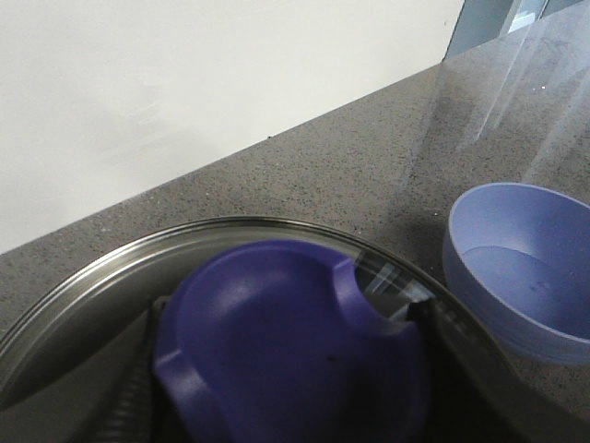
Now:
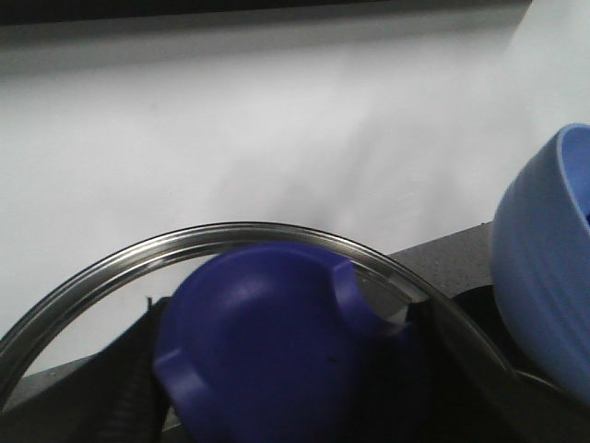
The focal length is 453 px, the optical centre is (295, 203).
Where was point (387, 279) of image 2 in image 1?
moved
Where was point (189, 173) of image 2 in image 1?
out of view
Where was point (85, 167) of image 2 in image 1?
out of view
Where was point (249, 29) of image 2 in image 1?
out of view
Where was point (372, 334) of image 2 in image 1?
on the gripper
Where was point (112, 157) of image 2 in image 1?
out of view
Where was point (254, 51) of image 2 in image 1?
out of view
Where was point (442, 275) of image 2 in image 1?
[212, 209]
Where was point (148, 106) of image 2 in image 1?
out of view
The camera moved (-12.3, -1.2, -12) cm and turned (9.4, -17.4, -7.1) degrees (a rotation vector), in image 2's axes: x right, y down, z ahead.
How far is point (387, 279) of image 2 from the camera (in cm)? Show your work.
Match in image 1: it moved, so can't triangulate
Depth by eye: about 18.6 cm
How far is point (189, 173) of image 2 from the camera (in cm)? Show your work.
Match in image 1: out of view, so can't triangulate
Depth by eye: about 37.0 cm
